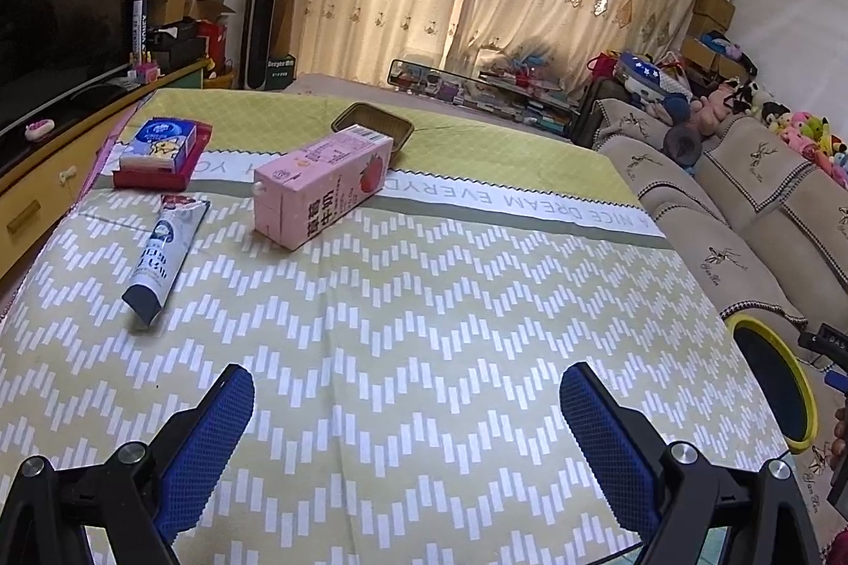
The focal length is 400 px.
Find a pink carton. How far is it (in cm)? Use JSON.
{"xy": [307, 189], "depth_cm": 24.2}
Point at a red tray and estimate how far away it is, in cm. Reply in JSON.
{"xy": [156, 180], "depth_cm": 27.5}
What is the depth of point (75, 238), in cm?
21.1
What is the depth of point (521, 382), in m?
0.22
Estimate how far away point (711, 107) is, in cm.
174.1
